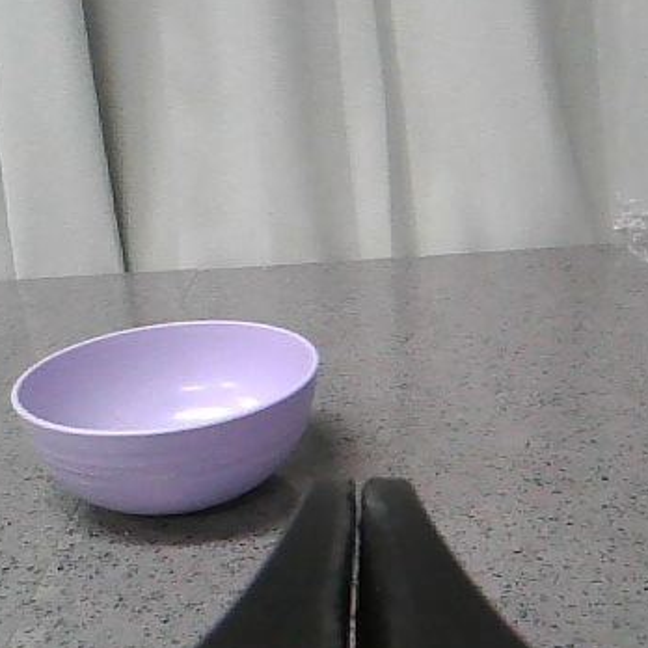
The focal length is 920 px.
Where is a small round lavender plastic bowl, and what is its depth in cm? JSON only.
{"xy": [185, 378], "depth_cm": 47.0}
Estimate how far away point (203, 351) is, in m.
0.472
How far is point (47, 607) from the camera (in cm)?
34.4
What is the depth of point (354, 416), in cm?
49.2
